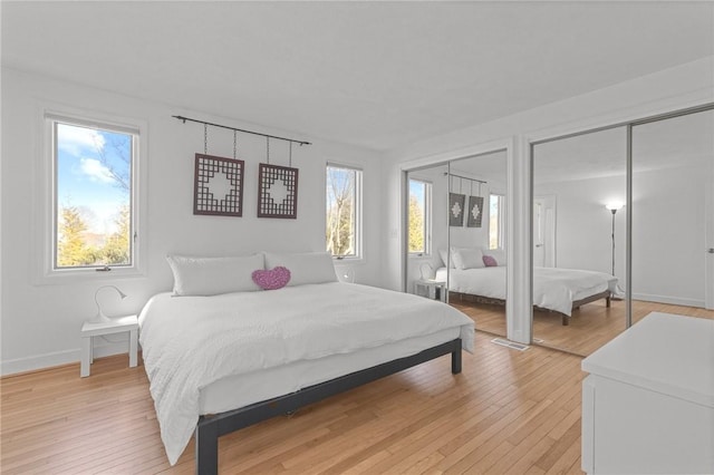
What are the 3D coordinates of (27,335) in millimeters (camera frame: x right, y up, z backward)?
(-2785, -825, -2834)

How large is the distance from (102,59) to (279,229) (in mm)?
2307

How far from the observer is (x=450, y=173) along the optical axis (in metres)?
4.39

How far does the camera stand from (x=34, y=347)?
2.86 m

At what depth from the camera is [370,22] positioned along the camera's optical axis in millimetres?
2109

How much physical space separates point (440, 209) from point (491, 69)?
6.82 feet

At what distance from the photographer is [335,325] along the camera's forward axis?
6.90 ft

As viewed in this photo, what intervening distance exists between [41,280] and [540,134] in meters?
4.84

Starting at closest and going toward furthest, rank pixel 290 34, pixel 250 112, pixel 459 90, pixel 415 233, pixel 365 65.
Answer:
pixel 290 34, pixel 365 65, pixel 459 90, pixel 250 112, pixel 415 233

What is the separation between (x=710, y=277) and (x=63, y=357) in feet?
17.8

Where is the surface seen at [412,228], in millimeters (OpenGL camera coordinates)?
(809, 139, -4914)

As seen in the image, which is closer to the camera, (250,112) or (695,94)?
(695,94)

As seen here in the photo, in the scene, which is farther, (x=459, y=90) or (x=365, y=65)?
(x=459, y=90)

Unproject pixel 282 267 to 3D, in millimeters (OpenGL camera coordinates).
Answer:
(-798, -318, -3607)

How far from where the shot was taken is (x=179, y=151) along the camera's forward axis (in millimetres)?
3539

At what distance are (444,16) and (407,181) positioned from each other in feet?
9.96

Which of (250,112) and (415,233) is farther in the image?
(415,233)

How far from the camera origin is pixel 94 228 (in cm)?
321

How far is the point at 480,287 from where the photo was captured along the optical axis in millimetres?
4102

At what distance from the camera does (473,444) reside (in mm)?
1882

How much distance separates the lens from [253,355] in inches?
68.3

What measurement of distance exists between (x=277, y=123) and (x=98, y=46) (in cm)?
183

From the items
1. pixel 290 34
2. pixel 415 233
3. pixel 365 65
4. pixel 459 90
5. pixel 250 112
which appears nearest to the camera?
pixel 290 34
